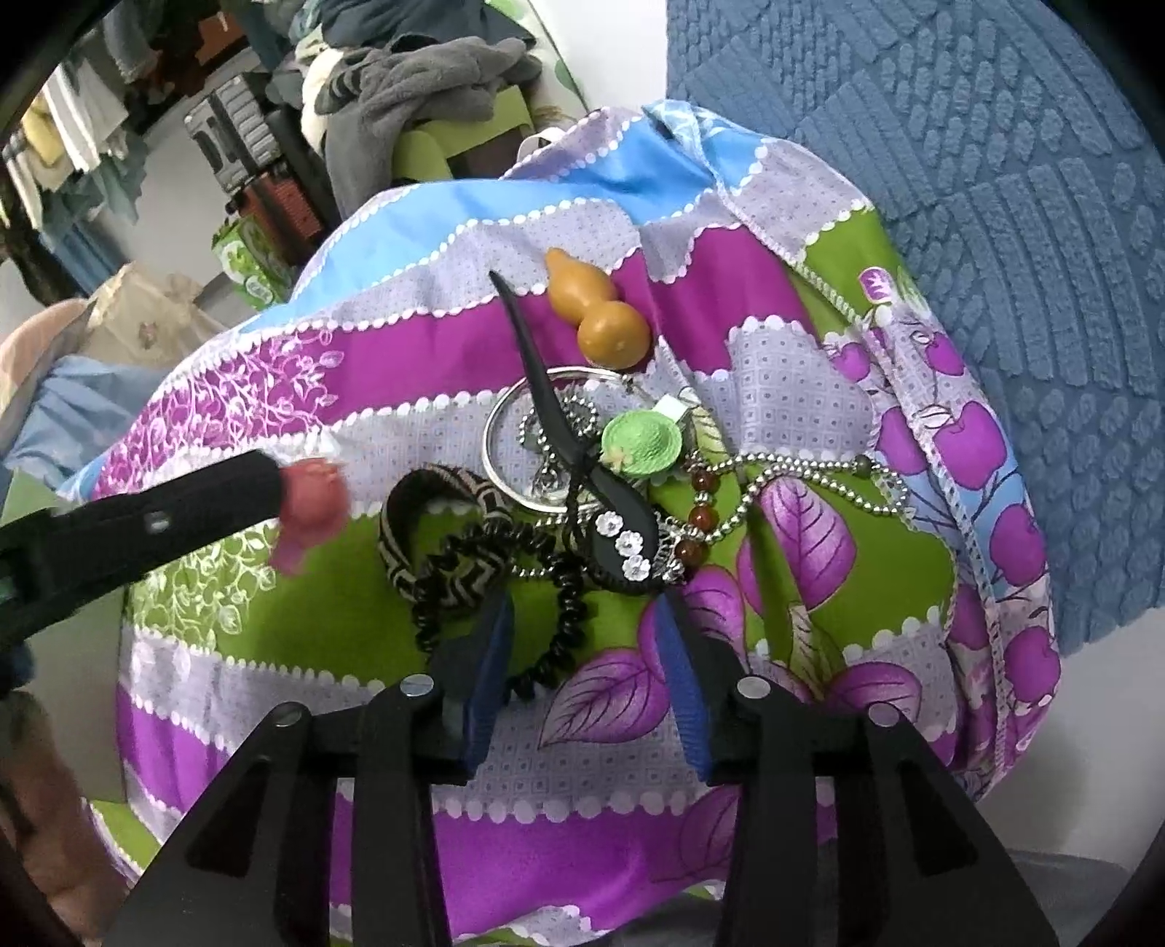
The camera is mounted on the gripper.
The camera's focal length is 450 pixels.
Distance of the black hair stick at (553, 415) relative to the orange gourd at (600, 316) in millimetres? Answer in JSON.
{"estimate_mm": 45}
Let's figure out how wide the green hat clip is. Give it in millimetres. Answer in JSON.
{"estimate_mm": 27}
Report the depth value at the striped floral cloth. Give it in millimetres. Answer in JSON.
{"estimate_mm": 149}
